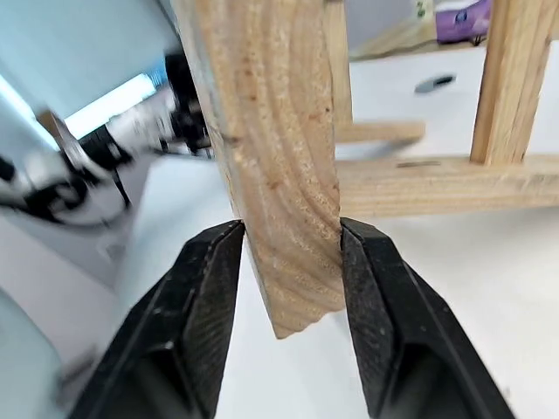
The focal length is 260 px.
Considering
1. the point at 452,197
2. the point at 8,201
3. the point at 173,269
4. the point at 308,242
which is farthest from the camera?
the point at 8,201

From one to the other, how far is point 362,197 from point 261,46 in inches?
3.94

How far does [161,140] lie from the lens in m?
0.347

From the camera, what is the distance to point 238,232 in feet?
0.291

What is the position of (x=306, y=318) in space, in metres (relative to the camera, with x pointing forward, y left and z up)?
(0.113, -0.009, -0.043)

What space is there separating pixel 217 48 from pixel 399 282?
0.250 ft

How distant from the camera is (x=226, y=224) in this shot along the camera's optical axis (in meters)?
0.089

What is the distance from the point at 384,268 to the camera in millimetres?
64

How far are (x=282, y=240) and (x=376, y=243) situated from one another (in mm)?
33

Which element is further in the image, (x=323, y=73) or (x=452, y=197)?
(x=452, y=197)

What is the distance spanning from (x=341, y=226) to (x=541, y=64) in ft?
0.444

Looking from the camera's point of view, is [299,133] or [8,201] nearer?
[299,133]

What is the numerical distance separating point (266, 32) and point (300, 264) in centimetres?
7.4

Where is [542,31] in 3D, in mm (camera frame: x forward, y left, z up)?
(117, -119, 86)

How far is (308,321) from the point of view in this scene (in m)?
0.115

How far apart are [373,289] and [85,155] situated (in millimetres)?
398

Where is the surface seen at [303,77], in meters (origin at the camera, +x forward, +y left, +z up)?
(0.079, -0.005, 0.042)

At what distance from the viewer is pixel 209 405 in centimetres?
6.7

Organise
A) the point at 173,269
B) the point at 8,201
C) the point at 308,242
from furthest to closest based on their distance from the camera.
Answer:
the point at 8,201 → the point at 308,242 → the point at 173,269

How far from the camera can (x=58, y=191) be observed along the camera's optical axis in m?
0.338

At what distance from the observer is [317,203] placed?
0.091m

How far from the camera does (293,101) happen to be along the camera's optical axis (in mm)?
80

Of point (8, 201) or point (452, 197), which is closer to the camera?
point (452, 197)
